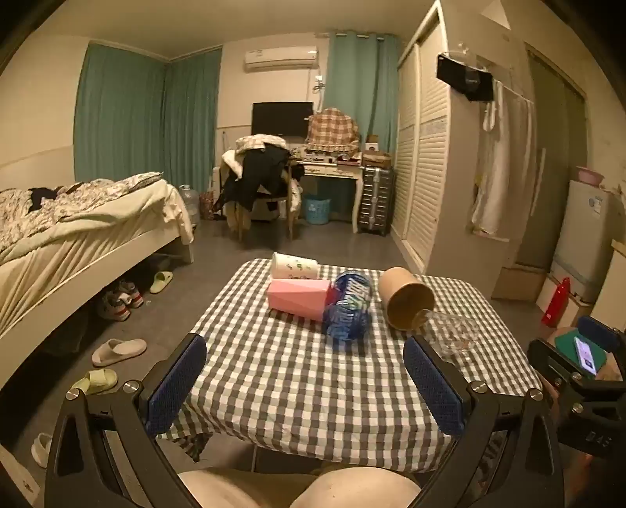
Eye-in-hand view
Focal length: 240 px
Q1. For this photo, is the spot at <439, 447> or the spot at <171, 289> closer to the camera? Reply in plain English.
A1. Looks like the spot at <439, 447>.

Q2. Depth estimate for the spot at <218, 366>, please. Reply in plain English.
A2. That's 0.28 m.

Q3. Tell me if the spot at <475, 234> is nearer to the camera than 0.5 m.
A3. no

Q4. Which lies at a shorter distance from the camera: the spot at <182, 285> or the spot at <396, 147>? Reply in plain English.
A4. The spot at <182, 285>, by the look of it.

